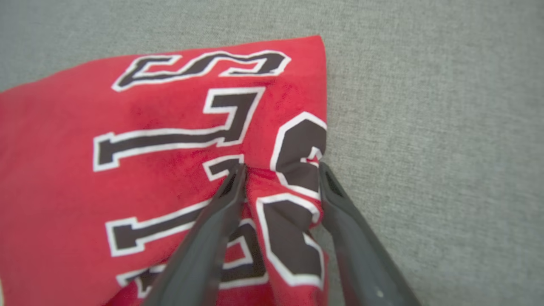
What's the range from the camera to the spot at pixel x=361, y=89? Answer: 11 cm
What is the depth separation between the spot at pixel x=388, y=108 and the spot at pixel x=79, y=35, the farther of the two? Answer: 5 cm
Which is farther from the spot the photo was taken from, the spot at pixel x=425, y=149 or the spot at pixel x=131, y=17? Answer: The spot at pixel x=131, y=17
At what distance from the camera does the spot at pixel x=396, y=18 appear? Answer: 12 cm
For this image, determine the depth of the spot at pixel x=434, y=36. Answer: 11 cm
